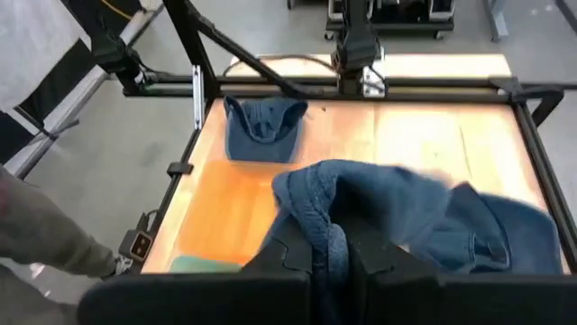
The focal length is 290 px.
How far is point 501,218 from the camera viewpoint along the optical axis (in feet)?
1.596

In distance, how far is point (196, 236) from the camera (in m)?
0.571

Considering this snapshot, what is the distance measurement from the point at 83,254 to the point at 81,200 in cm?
86.4

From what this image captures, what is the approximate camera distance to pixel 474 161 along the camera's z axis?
59.2 centimetres

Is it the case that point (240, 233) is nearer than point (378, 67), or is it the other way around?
point (240, 233)

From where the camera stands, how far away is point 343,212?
92 mm

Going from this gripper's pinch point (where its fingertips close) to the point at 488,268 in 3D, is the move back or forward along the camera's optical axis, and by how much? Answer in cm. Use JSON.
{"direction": "forward", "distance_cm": 33.8}

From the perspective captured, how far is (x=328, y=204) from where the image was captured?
0.091m

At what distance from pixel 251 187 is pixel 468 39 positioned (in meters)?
2.444

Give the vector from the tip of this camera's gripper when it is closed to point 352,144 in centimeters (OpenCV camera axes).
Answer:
(13.2, -6.4, 55.0)

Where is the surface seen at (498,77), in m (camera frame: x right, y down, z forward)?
(0.504, -0.211, 0.692)

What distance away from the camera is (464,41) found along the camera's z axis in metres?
2.251

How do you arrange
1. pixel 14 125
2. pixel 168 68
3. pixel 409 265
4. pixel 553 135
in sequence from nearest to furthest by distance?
pixel 409 265 < pixel 553 135 < pixel 14 125 < pixel 168 68

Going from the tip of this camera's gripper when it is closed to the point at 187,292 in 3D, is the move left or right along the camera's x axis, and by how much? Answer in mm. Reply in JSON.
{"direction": "left", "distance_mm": 23}

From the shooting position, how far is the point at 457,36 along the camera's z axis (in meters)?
2.296

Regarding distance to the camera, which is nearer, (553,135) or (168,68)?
(553,135)

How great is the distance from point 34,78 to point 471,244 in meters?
2.742

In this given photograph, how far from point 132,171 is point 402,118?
1747 millimetres

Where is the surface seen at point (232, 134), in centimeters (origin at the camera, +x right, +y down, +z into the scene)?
(-12.6, -6.7, 63.9)

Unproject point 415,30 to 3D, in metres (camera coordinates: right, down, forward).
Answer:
(0.990, -1.056, 2.261)

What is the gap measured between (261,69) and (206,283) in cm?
71.5

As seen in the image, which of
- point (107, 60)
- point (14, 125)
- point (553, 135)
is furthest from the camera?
point (14, 125)

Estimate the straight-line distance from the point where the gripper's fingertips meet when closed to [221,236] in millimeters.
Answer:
494

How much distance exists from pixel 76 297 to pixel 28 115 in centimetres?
140.6

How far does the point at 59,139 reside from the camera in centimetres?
213.6

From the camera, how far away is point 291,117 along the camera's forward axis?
0.672 meters

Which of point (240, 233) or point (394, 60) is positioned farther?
point (394, 60)
